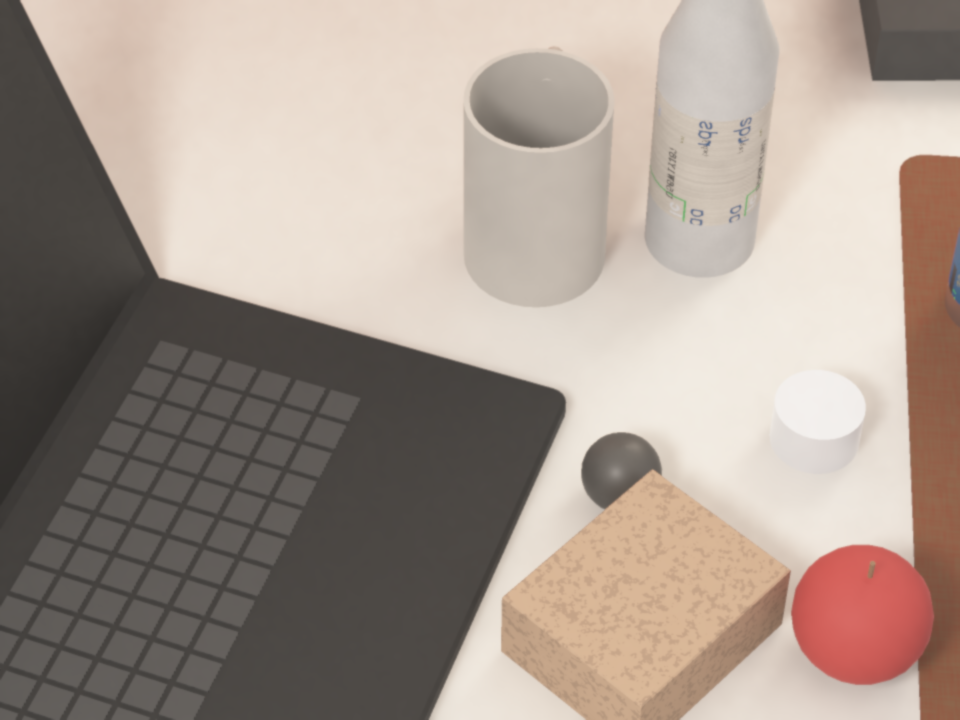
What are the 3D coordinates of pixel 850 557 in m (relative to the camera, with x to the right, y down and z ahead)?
(0.169, 0.090, 1.141)

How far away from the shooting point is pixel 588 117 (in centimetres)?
129.8

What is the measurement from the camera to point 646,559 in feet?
3.794

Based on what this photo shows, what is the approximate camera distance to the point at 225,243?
1349 mm

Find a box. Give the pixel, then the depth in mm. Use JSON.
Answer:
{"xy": [644, 607], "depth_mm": 1139}

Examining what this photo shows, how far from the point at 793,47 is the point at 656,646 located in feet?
1.520

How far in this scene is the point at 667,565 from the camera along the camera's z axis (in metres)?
1.154

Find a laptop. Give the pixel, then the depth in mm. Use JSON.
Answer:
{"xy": [221, 471], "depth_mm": 1230}

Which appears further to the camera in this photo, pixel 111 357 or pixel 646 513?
pixel 111 357

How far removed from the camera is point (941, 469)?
4.094 ft

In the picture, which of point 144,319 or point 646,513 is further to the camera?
point 144,319

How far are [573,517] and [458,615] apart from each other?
0.088 metres

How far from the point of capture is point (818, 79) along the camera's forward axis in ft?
4.708

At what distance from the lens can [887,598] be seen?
1.126 m

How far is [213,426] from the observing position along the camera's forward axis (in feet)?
4.097

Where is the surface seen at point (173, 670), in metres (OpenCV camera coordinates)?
(-0.142, 0.143, 1.154)

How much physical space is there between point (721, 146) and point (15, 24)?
354 mm

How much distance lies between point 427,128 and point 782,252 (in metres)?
0.215

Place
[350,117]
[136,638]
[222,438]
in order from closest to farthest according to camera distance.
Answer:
1. [136,638]
2. [222,438]
3. [350,117]
